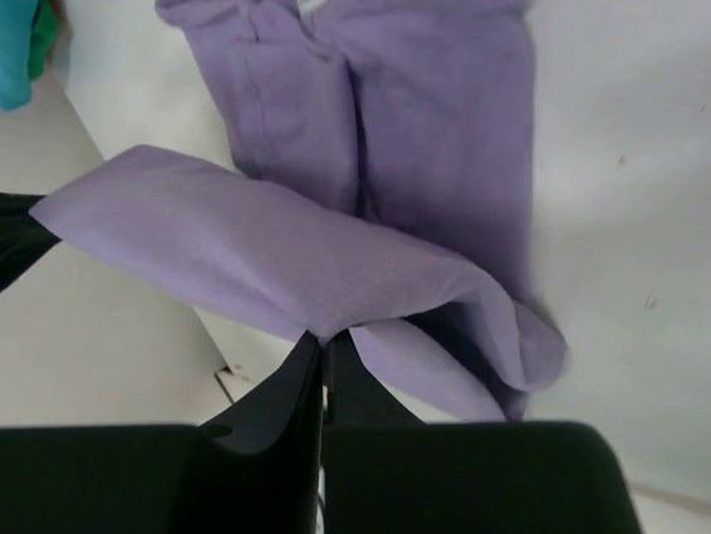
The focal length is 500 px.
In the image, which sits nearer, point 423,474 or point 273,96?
point 423,474

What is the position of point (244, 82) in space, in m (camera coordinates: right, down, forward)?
(-0.069, -0.115, 0.307)

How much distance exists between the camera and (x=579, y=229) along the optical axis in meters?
0.207

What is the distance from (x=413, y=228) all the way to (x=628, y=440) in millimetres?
152

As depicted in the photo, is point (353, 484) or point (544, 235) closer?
point (353, 484)

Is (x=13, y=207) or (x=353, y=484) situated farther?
(x=13, y=207)

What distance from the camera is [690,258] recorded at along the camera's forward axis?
0.180 m

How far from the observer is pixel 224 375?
0.789 metres

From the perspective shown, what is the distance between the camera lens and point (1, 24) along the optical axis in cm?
47.5

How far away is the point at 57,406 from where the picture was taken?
697 mm

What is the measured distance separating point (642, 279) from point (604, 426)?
9.3 centimetres

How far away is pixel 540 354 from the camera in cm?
23.3

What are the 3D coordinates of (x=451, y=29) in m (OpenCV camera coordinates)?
(0.039, -0.097, 0.202)

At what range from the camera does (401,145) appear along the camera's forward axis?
10.03 inches

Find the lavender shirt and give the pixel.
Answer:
(317,253)

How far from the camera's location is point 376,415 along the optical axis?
0.265ft

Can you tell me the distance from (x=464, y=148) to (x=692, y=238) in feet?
0.322

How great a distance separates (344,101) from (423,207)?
69mm
